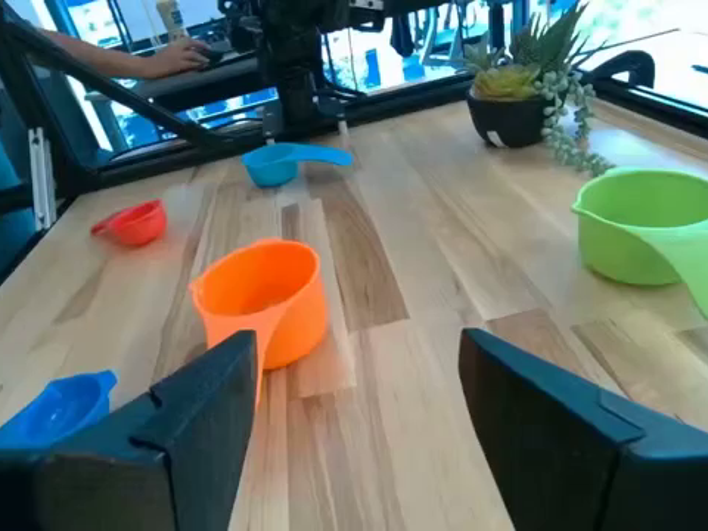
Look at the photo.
What is the depth value of the spot at <311, 102>? Answer in inches. Tell me briefly.
Looks like 27.1 inches.
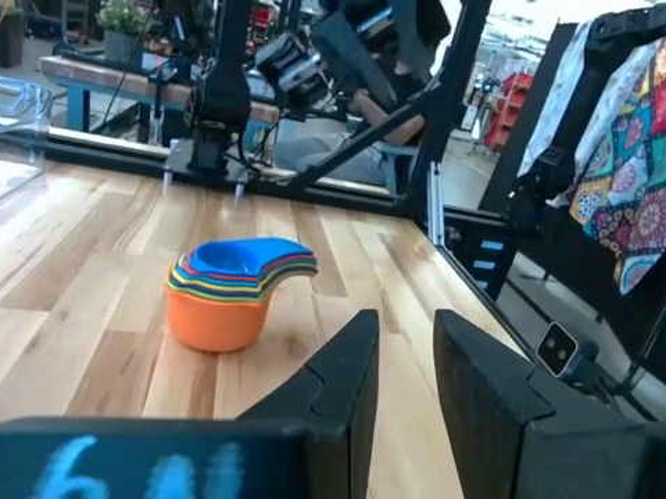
What is the depth value of the spot at <83, 391>? Answer in inches. Tell me briefly.
Looks like 12.2 inches.
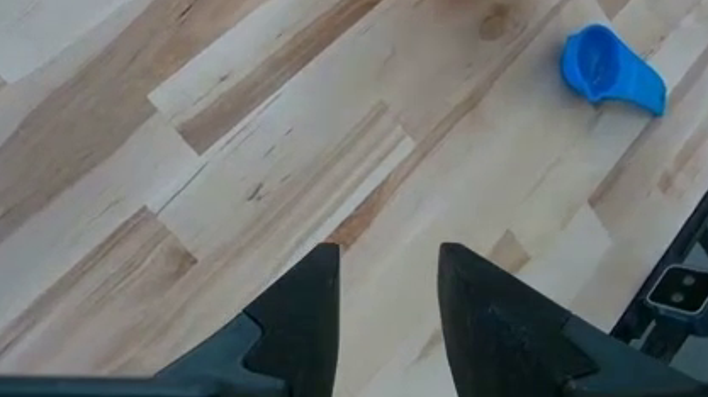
What is the depth value of the spot at <101, 329>? Answer in inches. Tell me briefly.
Looks like 11.5 inches.
